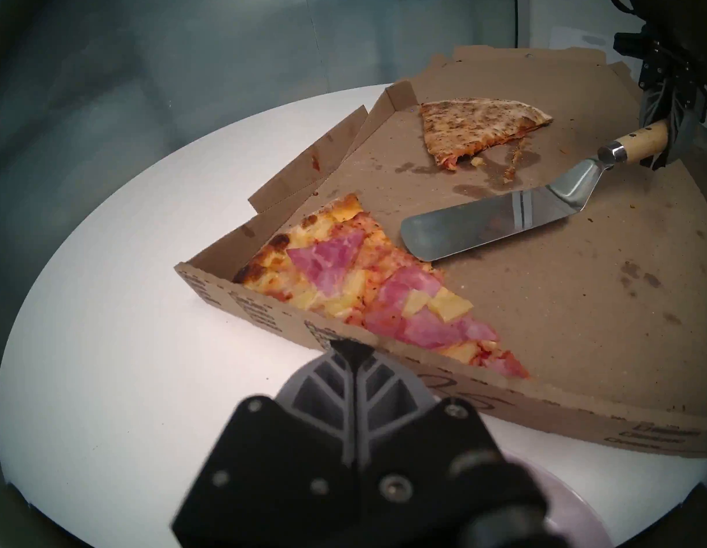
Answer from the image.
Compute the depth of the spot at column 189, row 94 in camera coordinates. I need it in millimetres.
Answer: 603
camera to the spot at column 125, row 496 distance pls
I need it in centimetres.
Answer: 12.5
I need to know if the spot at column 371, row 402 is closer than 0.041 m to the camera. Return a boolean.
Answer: False
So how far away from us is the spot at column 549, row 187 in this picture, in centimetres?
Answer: 21.6
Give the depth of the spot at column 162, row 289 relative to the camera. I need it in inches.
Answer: 9.7
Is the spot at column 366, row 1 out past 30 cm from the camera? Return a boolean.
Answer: True
